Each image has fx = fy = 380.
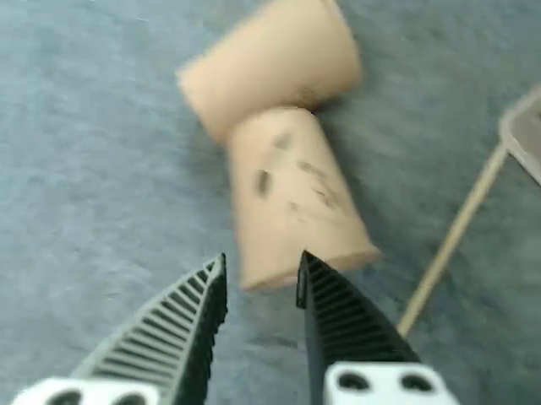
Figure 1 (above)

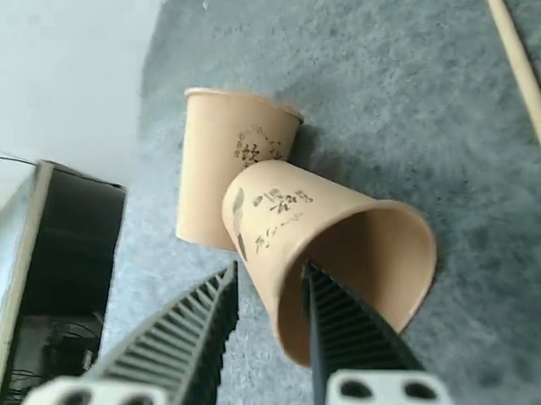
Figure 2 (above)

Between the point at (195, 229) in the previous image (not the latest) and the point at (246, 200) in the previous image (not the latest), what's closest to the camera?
The point at (246, 200) in the previous image (not the latest).

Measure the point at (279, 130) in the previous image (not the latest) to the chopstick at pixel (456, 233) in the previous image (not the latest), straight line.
11.9 centimetres.

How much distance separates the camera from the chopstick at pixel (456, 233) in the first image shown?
22.0 centimetres.

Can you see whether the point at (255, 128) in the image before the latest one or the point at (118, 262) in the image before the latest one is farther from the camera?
The point at (118, 262) in the image before the latest one.

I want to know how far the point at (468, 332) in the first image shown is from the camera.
21.4 centimetres.

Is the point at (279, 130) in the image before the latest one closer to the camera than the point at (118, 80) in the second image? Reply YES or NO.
YES.

